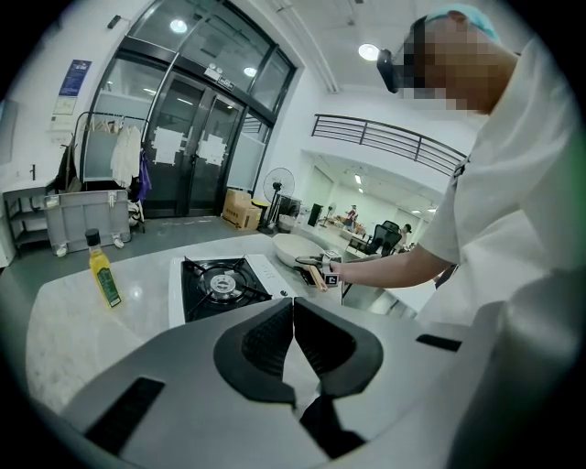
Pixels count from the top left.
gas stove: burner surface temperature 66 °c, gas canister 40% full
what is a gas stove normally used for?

cooking food

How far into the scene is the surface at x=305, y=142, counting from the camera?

It's about 3.80 m away.

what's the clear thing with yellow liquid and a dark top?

a bottle of oil

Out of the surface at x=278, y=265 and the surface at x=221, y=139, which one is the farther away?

The surface at x=221, y=139 sits farther back.

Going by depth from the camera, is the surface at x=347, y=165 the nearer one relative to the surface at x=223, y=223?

No

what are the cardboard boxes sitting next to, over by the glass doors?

the cardboard boxes are next to a standing fan.

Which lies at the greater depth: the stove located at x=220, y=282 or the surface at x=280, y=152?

My answer is the surface at x=280, y=152.

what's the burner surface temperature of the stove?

the stove's burner surface is at 66 °c.

